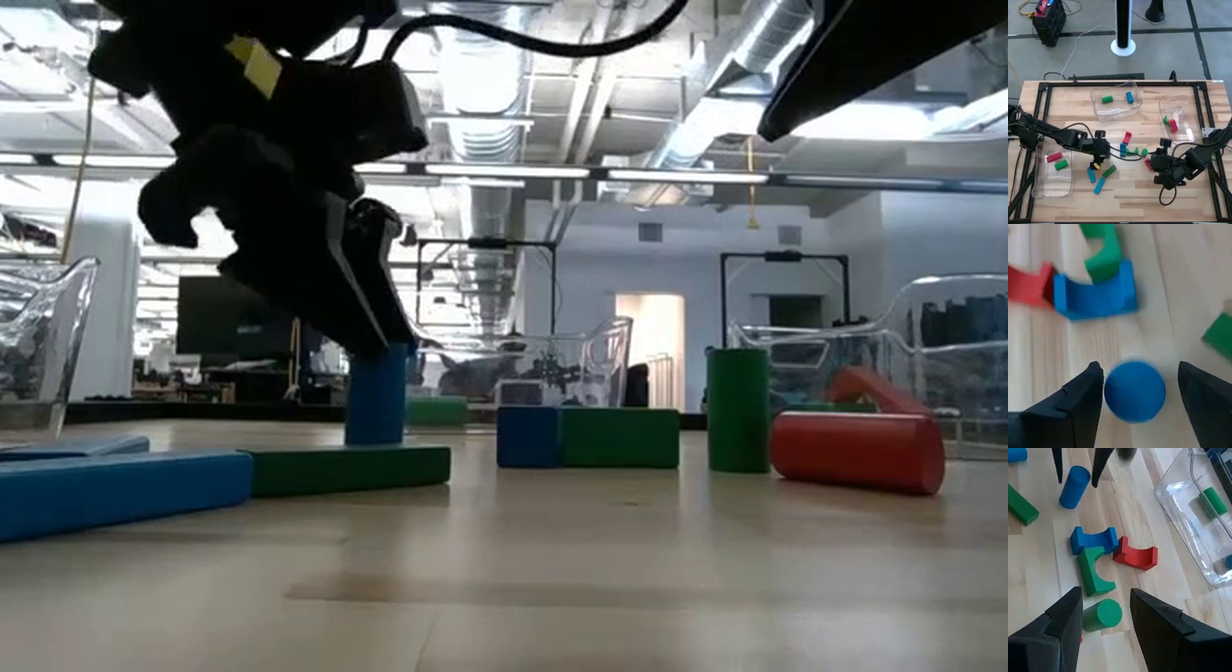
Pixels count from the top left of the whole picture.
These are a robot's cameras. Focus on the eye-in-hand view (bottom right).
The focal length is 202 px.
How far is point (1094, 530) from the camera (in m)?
0.32
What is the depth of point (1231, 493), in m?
0.49
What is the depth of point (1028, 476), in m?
0.31
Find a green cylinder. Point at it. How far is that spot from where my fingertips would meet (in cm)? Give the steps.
Where the fingertips would meet: at (1111, 595), depth ≈ 10.9 cm
Green cylinder: at (1103, 615), depth ≈ 20.6 cm
Forward = object depth - fingertip depth = 20.6 - 10.9 = 9.7 cm
Right of the fingertips ≈ 0.1 cm
Down from the fingertips ≈ 3.8 cm
Total distance = √(forward² + right² + down²) = √(9.7² + 0.1² + 3.8²) = 10.4 cm
